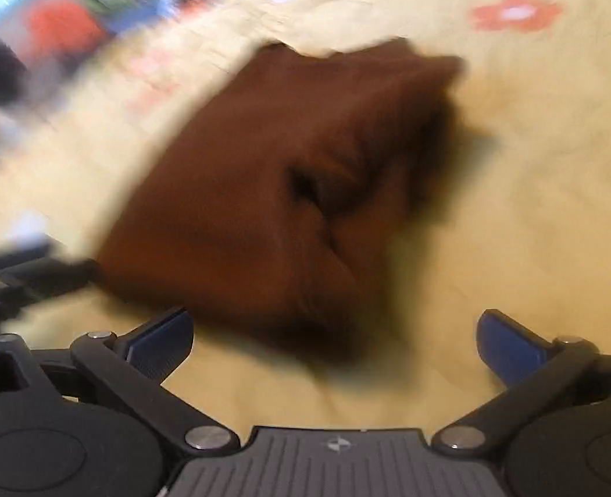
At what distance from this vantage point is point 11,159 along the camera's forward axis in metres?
0.637

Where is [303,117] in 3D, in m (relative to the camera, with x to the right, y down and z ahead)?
(-0.002, -0.081, 0.263)

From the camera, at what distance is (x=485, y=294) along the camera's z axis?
18.0cm

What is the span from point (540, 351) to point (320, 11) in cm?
55.7

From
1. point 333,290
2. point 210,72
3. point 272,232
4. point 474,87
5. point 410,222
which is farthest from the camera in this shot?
point 210,72

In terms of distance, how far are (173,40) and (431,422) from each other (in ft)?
2.526

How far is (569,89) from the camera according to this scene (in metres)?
0.245

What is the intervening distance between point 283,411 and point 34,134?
0.759m

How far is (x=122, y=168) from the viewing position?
409mm

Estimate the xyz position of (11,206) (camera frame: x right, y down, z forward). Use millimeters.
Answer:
(-396, -46, 483)

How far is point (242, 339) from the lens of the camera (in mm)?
216

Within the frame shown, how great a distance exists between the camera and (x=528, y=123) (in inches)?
9.43

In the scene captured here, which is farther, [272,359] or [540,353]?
[272,359]

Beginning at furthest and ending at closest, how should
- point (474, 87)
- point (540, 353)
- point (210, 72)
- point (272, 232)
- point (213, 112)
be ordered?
point (210, 72)
point (213, 112)
point (474, 87)
point (272, 232)
point (540, 353)

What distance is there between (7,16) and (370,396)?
2589 mm

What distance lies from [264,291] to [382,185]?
2.76 inches

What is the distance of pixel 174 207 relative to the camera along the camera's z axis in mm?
250

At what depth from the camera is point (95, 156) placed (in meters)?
0.465

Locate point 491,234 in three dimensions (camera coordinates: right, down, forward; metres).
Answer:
(0.091, -0.006, 0.200)

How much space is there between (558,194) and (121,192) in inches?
13.82

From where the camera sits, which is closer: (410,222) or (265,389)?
(265,389)

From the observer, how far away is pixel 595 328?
147 mm

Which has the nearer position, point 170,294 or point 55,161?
point 170,294
